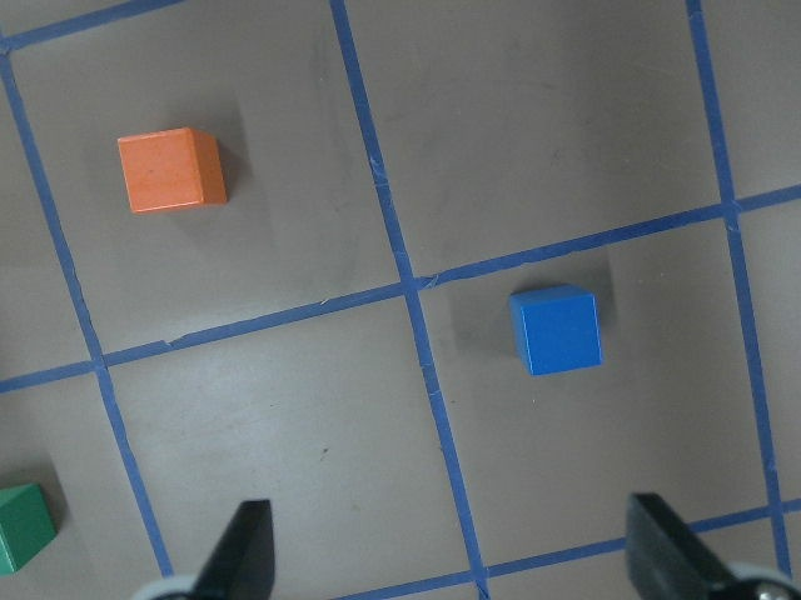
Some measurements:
Operator: Reading the photo right to left like a line of Arabic text, do you come to the blue block located at [555, 319] after or before the photo's centre?
(A) after
(B) before
Robot: B
Operator: Would rotating the camera to the left push the blue block located at [555, 319] further from the centre of view?
(A) no
(B) yes
Robot: B
Operator: On a round trip from its current spot to the green block located at [26, 525] and back, does the gripper's return leg head left in the camera view?
(A) yes
(B) no
Robot: B
